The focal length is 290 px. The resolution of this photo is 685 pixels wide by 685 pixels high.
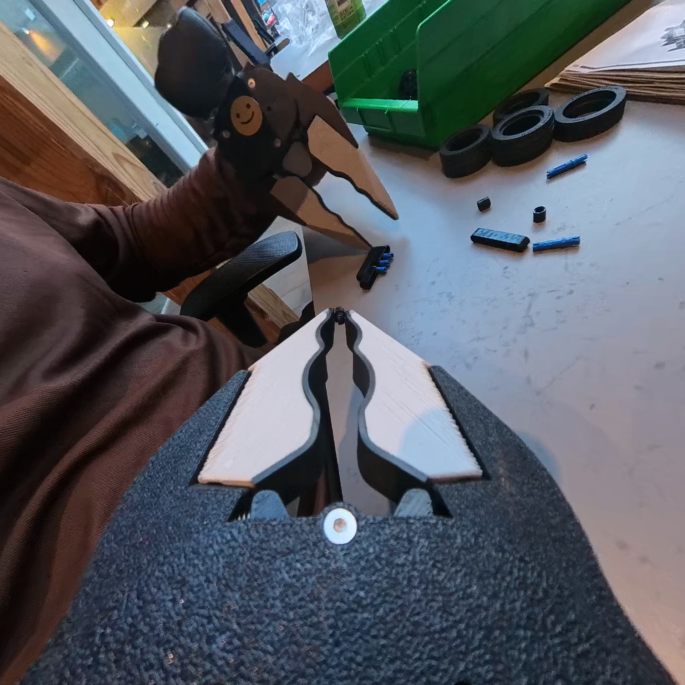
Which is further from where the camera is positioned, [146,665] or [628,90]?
[628,90]

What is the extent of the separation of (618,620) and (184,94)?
25.1 centimetres

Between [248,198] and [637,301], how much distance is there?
332 mm

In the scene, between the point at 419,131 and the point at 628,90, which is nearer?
the point at 628,90

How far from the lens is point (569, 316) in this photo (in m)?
0.156

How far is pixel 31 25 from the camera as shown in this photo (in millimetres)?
2856

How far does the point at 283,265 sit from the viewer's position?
1.349 feet

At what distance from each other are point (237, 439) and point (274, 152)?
245 millimetres

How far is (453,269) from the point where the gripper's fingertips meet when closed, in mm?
110

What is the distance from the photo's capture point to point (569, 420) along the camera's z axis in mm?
132

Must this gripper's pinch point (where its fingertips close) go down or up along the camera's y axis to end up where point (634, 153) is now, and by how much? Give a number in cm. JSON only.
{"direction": "up", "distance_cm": 11.1}

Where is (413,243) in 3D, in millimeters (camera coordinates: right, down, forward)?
(62, -86, 251)

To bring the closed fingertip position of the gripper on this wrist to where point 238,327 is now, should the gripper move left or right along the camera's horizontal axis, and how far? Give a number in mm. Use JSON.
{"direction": "left", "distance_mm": 182}

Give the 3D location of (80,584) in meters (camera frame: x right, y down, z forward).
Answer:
(-0.133, 0.123, 0.146)

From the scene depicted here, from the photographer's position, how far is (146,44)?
4.043 meters

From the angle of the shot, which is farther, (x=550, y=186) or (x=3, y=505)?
(x=550, y=186)

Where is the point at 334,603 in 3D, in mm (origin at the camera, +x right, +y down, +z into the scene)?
(-1, 39, 43)

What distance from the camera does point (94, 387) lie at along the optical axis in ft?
0.658

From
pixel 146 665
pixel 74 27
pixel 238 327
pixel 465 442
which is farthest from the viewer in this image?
pixel 74 27

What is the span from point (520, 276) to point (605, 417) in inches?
3.71

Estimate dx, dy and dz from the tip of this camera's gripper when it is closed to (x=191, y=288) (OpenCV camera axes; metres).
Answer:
(-0.422, -0.137, 0.650)

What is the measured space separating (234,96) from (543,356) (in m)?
0.283

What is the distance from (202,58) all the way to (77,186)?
699 millimetres

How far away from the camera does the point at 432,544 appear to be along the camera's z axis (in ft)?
0.161

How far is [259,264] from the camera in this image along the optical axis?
1.362 ft

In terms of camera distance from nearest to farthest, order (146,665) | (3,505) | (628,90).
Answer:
(146,665) → (3,505) → (628,90)

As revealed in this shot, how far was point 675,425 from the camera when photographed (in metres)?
0.114
